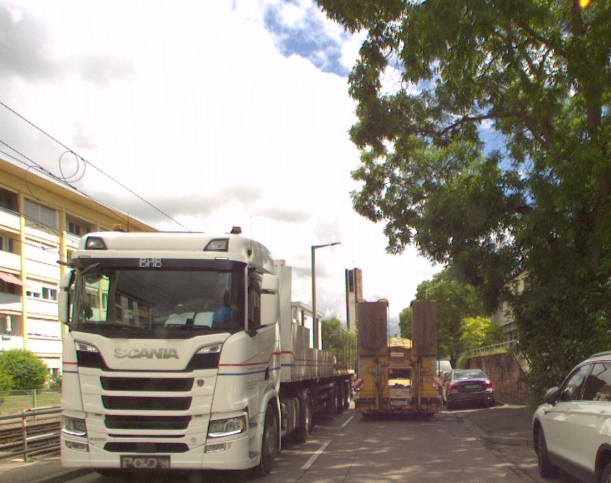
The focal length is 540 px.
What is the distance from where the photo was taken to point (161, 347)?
7244 mm

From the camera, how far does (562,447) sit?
550cm

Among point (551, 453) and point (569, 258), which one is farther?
point (569, 258)

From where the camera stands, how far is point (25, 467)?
8907mm

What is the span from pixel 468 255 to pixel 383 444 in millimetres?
5605

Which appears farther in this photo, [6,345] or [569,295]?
[6,345]

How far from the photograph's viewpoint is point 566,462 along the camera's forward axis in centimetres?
507

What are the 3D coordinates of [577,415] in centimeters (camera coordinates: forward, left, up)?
(500, -282, -172)

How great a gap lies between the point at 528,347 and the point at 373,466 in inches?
242

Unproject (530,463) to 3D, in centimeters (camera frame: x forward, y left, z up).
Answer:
(744, -347, -331)

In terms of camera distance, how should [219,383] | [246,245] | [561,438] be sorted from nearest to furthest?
[561,438], [219,383], [246,245]

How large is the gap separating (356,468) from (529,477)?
8.59 feet

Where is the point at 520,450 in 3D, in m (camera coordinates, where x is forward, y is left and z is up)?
(8.69, -3.85, -3.60)

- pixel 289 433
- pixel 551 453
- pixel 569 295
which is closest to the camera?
pixel 551 453

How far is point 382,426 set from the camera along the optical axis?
13.8 m

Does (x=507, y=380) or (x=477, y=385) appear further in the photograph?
(x=507, y=380)

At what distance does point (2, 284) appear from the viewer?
3922 cm

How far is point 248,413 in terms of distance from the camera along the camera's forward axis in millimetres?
7015

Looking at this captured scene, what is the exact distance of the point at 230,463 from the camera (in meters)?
6.79

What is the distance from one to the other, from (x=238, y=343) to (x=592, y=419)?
4411 millimetres

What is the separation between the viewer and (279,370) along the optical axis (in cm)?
864

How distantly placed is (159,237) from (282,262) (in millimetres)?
2642

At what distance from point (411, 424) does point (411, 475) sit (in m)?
7.02
